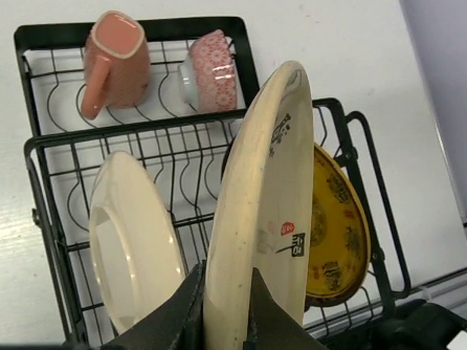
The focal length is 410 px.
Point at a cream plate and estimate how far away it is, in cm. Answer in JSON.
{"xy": [138, 264], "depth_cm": 22.8}
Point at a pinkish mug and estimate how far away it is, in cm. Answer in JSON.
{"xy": [117, 53], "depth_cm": 43.1}
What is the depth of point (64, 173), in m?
0.501
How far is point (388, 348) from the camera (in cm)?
56.8
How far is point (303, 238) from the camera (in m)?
0.223
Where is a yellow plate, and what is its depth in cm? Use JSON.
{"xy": [338, 235], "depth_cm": 29.5}
